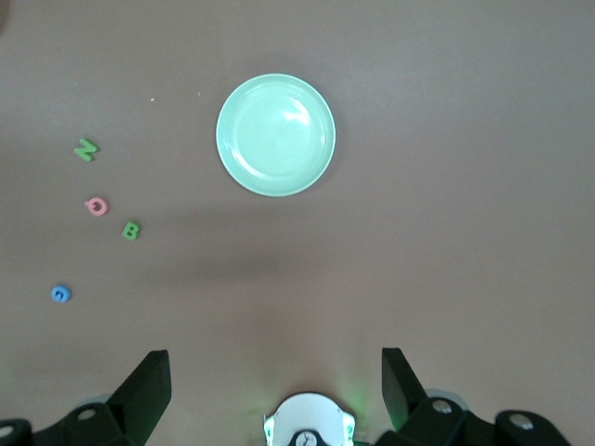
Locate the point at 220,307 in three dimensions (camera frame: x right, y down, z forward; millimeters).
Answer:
(-153, 160, 698)

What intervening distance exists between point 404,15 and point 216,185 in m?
0.419

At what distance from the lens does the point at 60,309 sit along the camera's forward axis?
0.711 metres

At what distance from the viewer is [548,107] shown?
23.40 inches

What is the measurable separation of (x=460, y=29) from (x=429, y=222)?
32.0 cm

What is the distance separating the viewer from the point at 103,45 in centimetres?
59.5

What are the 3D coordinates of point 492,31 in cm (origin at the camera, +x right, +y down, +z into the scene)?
(30.8, -31.0, 57.1)

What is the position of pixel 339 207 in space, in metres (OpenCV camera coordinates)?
(0.072, -0.030, 0.645)

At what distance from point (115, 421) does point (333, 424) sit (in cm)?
68.3

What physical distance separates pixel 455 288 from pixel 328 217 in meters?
0.275

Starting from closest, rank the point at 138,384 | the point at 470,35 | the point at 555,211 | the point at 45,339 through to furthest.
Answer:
the point at 138,384, the point at 470,35, the point at 555,211, the point at 45,339

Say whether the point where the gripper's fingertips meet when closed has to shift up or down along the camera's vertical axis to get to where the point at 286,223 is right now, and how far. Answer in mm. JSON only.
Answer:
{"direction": "up", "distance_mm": 62}

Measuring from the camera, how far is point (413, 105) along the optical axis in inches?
23.66

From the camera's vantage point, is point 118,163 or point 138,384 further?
point 118,163

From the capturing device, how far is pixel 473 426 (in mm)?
101

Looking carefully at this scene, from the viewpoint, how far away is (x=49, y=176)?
64.9 cm

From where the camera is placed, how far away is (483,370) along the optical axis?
71.1 cm

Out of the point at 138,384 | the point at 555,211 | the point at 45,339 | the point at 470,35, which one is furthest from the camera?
the point at 45,339

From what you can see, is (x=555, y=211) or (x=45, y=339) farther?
(x=45, y=339)

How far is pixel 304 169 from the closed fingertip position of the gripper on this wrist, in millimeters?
488

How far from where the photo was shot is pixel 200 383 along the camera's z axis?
0.740 m

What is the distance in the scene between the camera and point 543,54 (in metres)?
0.576

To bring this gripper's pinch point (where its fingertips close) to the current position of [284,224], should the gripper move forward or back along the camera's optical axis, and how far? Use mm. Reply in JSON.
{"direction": "forward", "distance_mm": 491}

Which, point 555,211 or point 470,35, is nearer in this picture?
point 470,35

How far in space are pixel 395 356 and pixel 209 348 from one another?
0.654m

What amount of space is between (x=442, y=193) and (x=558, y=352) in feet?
1.318

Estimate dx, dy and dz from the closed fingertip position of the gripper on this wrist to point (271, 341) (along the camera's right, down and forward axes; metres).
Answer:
(-0.046, 0.172, 0.548)
